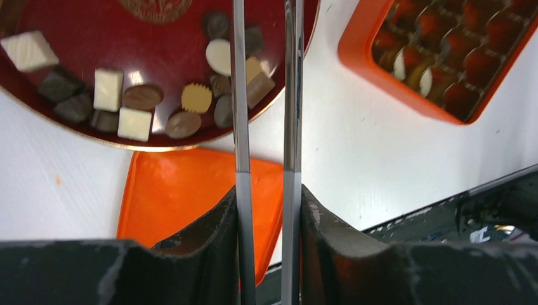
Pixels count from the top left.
To put the red plate at (x=131, y=36) where the white square at (x=26, y=47) is, should it go right or left in the photo? -> left
Would translating the orange box at (x=374, y=14) in the image's +x direction increase its horizontal distance from the gripper? Reply YES or NO. -> YES
